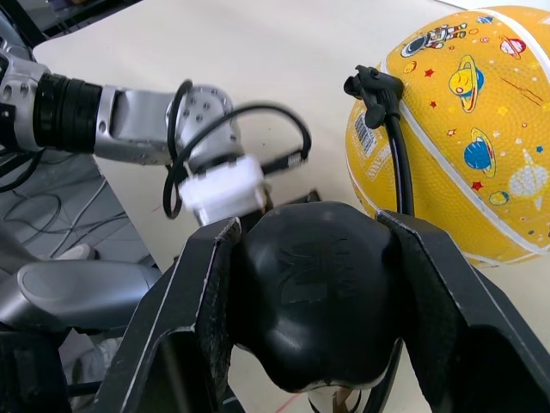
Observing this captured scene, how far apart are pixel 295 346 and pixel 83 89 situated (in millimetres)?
274

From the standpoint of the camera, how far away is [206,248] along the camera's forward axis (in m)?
0.075

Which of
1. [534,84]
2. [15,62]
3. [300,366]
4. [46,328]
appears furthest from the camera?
[46,328]

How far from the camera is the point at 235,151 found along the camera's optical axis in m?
0.265

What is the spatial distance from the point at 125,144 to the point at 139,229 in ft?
0.358

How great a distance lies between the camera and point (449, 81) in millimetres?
180

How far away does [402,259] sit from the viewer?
0.079 m

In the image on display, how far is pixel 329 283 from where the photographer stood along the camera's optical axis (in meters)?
0.072

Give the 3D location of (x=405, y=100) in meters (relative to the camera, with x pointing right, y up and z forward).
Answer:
(0.073, 0.059, 0.191)

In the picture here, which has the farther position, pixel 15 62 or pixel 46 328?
pixel 46 328

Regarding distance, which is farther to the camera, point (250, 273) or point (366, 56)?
point (366, 56)

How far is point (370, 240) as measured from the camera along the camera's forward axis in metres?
0.078

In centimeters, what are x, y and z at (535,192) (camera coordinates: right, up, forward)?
(12.8, 0.6, 16.4)

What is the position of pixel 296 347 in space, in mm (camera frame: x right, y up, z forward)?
(4, -29, 68)

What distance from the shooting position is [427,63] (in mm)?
192

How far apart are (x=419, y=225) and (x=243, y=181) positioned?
128 mm

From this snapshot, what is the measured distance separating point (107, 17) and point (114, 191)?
0.445 metres

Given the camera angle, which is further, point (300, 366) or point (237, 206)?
point (237, 206)

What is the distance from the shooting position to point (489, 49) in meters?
0.177

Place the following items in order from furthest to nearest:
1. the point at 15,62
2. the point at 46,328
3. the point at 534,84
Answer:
the point at 46,328 > the point at 15,62 > the point at 534,84

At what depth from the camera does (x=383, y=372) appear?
0.231ft

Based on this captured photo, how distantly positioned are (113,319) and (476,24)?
1.627 feet

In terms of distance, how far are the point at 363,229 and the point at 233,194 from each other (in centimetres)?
12.4
